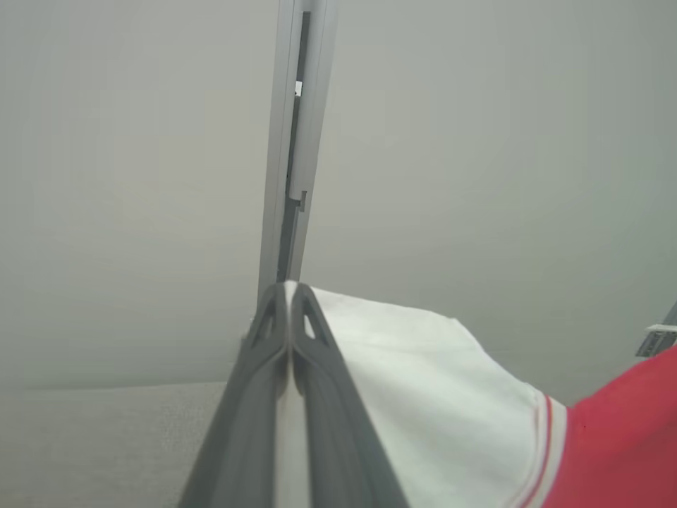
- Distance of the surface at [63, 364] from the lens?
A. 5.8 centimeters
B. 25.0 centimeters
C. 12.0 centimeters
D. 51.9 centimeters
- D. 51.9 centimeters
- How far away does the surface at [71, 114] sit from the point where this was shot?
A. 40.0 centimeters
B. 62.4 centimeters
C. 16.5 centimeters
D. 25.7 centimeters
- A. 40.0 centimeters
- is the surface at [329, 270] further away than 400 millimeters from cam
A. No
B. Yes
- B. Yes
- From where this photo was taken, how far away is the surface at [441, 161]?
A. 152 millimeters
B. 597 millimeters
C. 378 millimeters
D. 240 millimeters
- B. 597 millimeters
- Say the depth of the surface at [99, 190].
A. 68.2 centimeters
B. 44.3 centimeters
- B. 44.3 centimeters
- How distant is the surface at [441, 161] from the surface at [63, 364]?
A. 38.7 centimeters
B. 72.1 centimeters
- B. 72.1 centimeters
